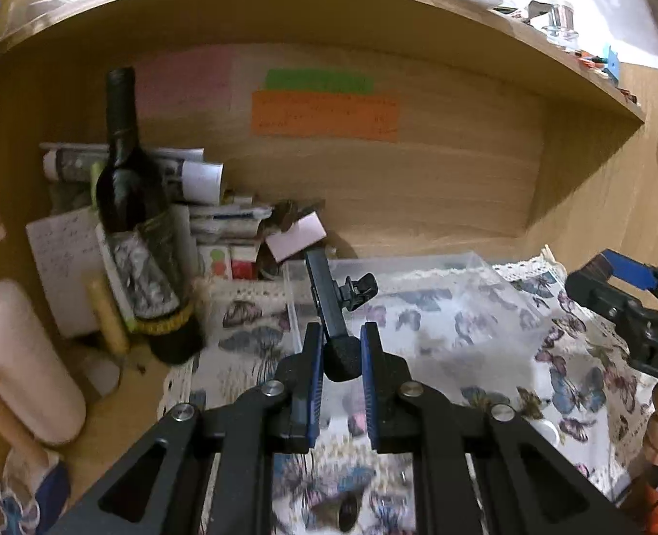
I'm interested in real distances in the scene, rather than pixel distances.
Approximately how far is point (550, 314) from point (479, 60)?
0.378m

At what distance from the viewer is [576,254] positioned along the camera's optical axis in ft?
1.243

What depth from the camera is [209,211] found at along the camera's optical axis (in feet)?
0.986

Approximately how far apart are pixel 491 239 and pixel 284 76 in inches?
18.29

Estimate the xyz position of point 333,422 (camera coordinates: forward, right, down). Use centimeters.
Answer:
(23.6, 0.2, 13.6)

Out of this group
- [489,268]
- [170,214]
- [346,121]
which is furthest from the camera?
[346,121]

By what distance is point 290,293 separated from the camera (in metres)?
0.276

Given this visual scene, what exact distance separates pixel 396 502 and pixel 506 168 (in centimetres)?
52.4

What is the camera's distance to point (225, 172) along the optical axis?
0.374m

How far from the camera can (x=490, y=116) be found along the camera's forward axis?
38.6 centimetres

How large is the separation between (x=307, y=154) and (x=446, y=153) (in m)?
0.217

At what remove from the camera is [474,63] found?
0.920ft

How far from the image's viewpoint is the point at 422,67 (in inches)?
13.20

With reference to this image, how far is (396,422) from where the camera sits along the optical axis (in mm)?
68

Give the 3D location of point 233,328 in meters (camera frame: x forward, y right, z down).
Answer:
(0.319, -0.109, 0.069)

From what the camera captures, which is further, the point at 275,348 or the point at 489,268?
the point at 489,268

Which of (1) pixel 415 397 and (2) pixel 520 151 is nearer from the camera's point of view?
(1) pixel 415 397

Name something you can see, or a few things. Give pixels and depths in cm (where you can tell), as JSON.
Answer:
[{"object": "pink mug", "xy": [21, 360]}, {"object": "black plastic clip mount", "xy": [332, 307], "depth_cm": 12.9}, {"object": "clear plastic bin", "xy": [445, 303]}, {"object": "butterfly-print cloth", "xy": [585, 365], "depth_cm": 26.6}, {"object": "dark wine bottle", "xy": [137, 216], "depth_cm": 20.1}]
